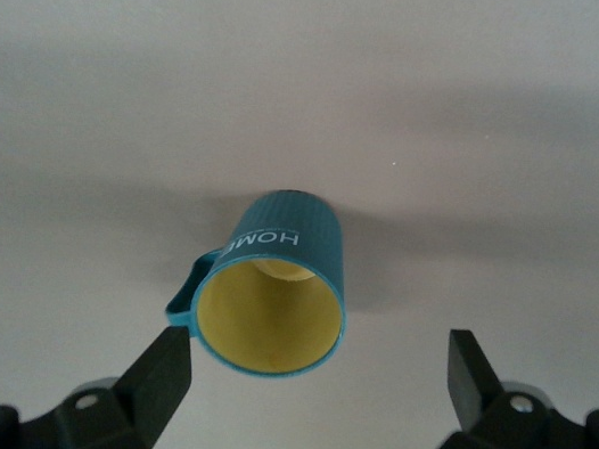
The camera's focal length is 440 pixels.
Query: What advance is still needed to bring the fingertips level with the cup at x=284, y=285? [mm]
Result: 164 millimetres.
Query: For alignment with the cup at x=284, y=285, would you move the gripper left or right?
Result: From what I can see, left.
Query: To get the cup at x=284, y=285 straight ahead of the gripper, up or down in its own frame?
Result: You'd move down.
